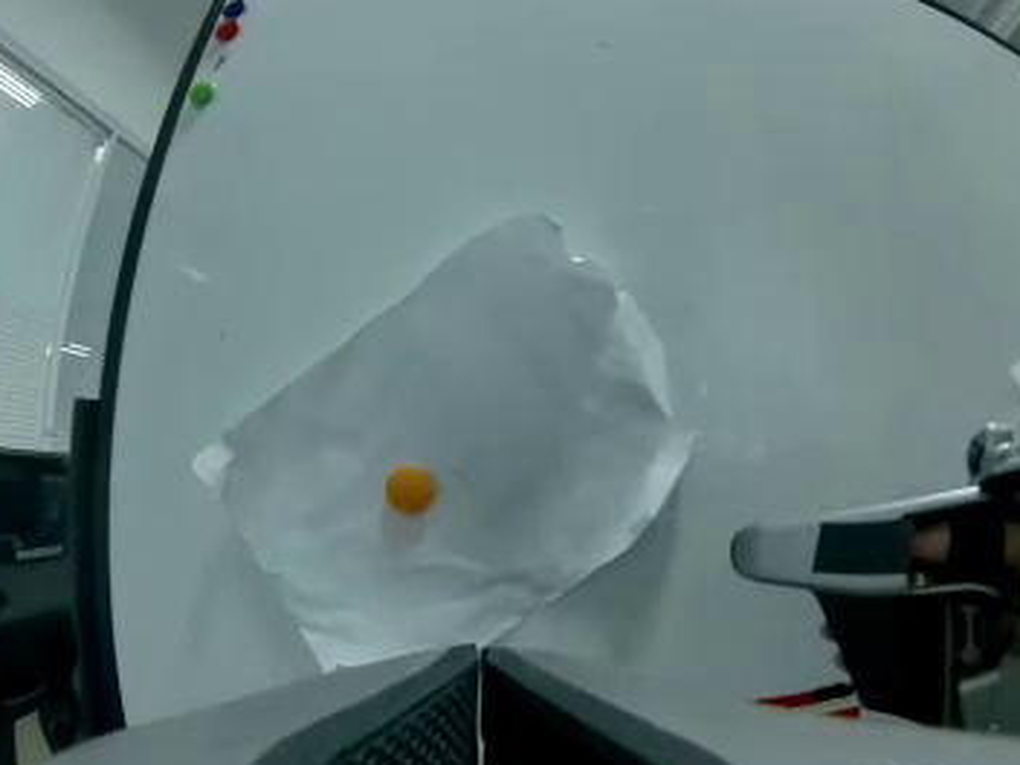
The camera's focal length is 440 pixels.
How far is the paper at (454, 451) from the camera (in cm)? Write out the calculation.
Real span: about 20.8 cm
Endpoints: (366, 326), (558, 598)
Apparent span = sqrt((558 - 366)^2 + (598 - 326)^2) = 333 px
Distance = focal length * real span / apparent span = 440 * 20.8 / 333 = 27.5 cm
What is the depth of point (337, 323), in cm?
28.5
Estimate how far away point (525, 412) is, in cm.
26.3
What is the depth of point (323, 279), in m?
0.289
